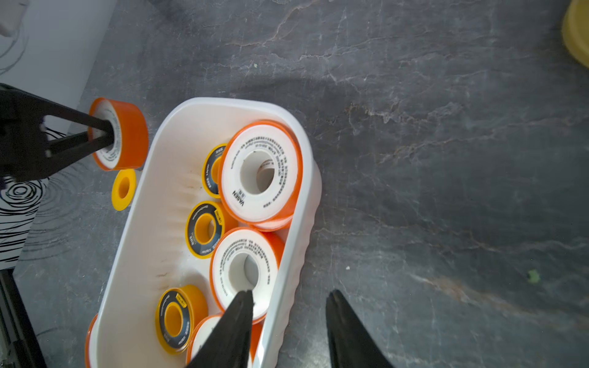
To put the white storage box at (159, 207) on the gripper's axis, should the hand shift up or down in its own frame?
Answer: The gripper should go down.
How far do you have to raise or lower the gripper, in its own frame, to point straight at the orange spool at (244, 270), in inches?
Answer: It's 2.4in down.
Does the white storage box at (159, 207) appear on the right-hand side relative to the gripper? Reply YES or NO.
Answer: NO
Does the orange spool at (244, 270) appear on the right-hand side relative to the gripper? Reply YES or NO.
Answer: NO
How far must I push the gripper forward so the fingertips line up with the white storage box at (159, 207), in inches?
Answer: Something like 4.3in.
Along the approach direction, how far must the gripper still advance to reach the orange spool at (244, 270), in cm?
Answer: 7.0cm in the pointing direction.
